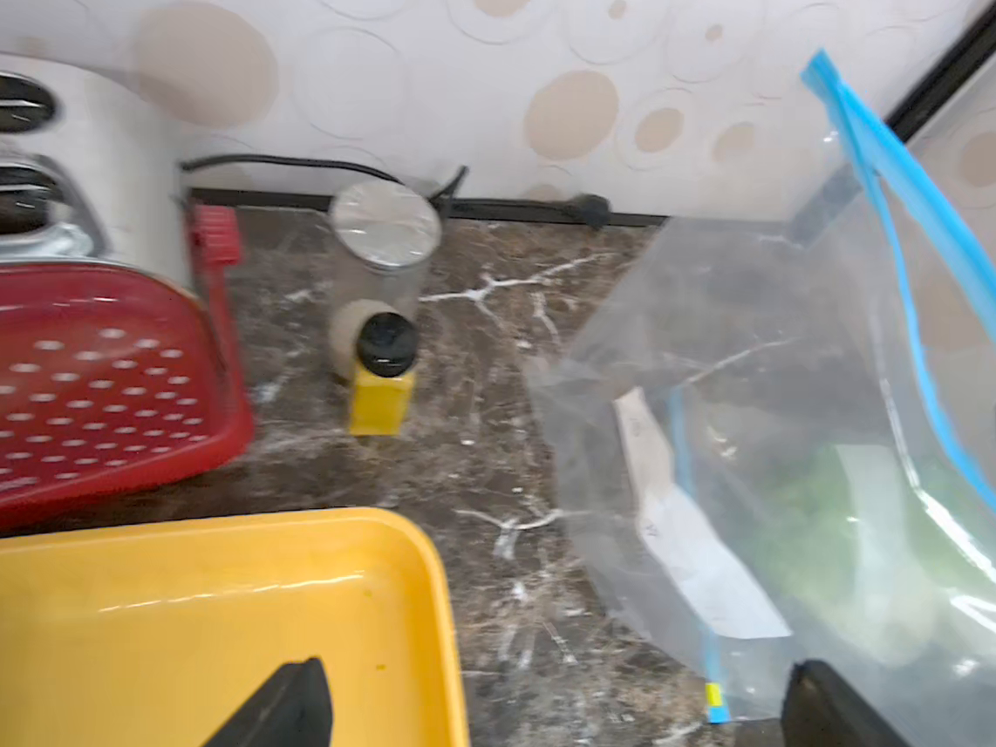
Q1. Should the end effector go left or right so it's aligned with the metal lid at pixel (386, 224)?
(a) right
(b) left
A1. (b) left

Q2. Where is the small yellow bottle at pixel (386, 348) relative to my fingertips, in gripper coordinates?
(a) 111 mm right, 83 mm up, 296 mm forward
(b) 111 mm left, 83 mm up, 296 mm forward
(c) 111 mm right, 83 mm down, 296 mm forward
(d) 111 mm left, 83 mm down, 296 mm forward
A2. (d) 111 mm left, 83 mm down, 296 mm forward

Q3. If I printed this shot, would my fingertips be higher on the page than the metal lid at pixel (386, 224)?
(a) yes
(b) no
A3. (b) no

